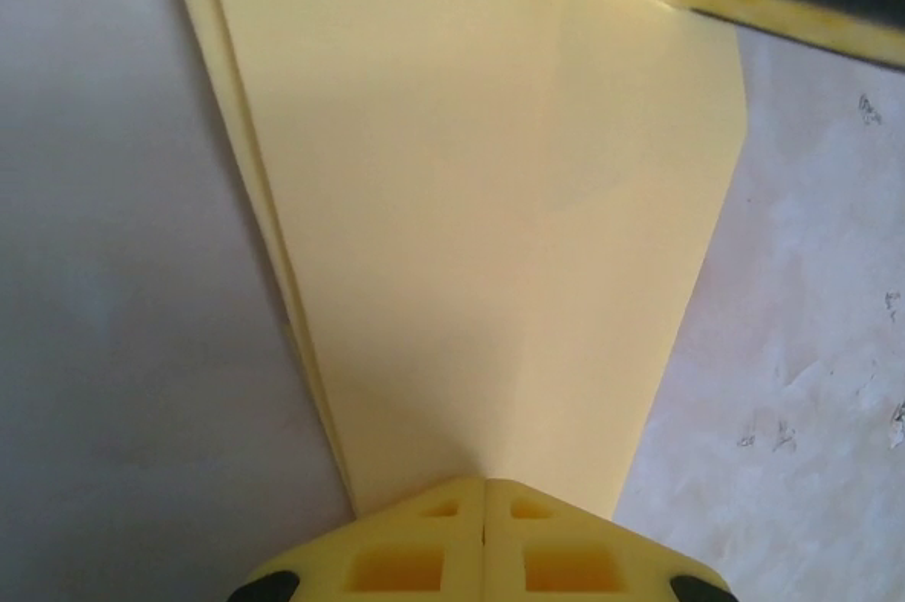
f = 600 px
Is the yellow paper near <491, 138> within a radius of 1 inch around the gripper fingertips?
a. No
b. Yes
a.

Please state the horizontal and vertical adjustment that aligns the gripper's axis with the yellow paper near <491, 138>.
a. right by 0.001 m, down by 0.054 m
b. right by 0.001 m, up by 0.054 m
b.

